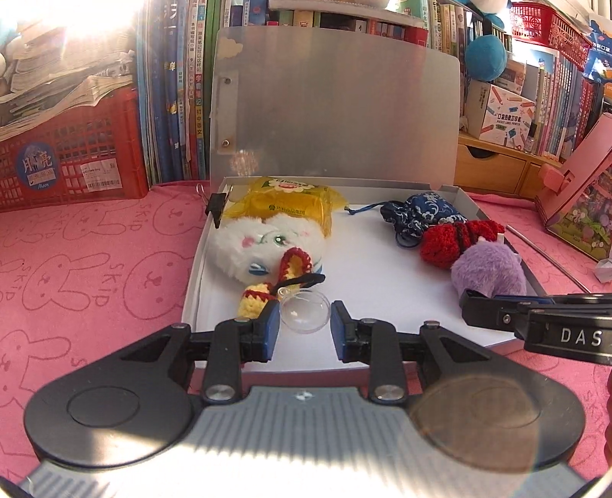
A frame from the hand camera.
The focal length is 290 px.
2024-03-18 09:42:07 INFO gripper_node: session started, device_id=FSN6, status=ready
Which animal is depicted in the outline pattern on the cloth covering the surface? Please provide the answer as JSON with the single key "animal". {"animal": "rabbit"}
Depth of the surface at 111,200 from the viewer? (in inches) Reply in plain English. From where the picture was taken, the surface at 111,200 is about 12.4 inches away.
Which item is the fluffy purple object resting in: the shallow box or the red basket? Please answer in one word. Box
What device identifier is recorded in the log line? The device identifier recorded in the log line is FSN6.
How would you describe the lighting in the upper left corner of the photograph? Very bright and overexposed
